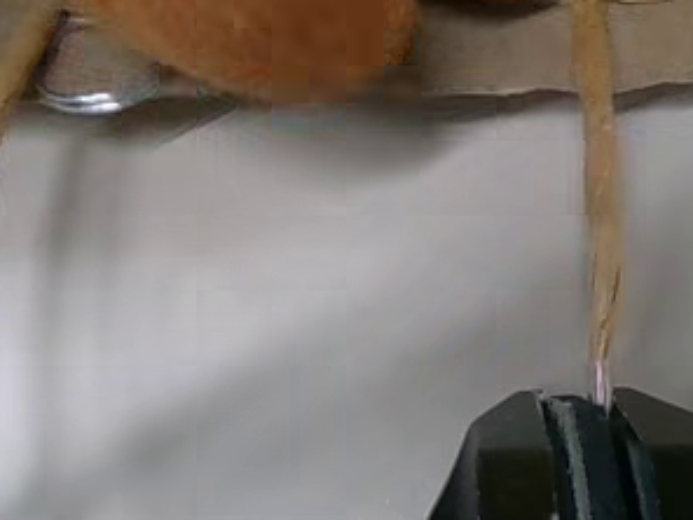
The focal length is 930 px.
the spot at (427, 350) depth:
4 in
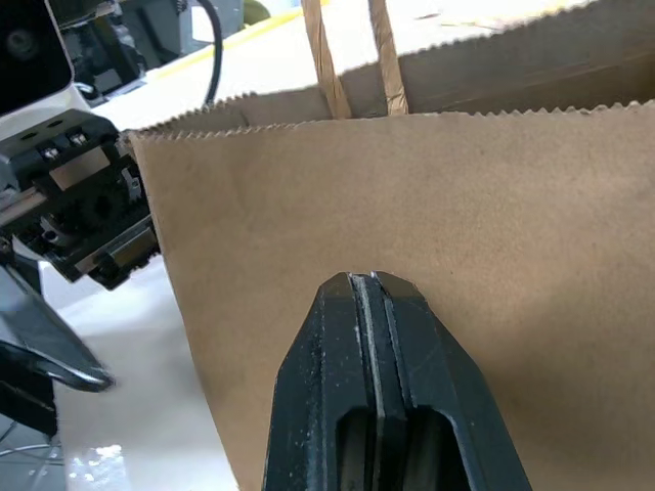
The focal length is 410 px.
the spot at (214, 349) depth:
5 in
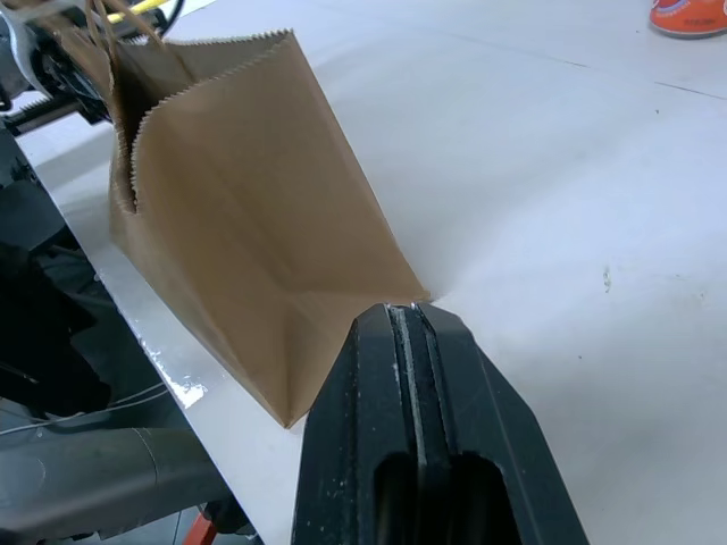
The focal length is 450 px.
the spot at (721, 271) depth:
8 in
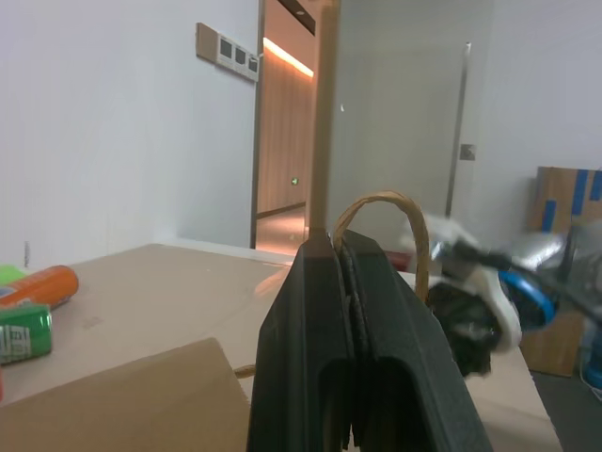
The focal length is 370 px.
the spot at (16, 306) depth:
16 in
